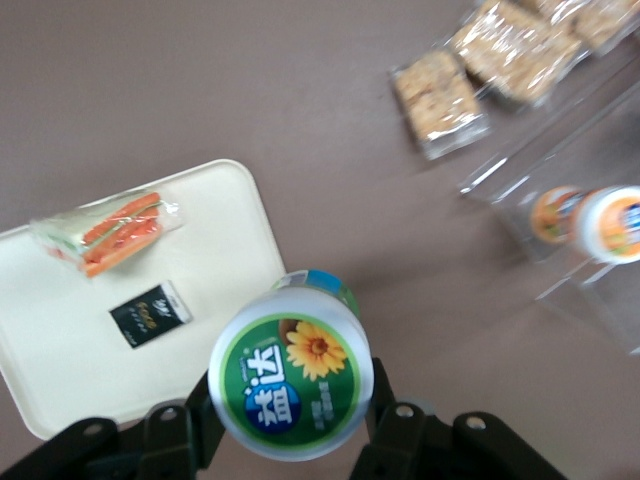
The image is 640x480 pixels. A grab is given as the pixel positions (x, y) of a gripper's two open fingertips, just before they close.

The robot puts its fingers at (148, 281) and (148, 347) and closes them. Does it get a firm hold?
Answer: Yes

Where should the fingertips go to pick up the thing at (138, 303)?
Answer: [[146, 280], [156, 345]]

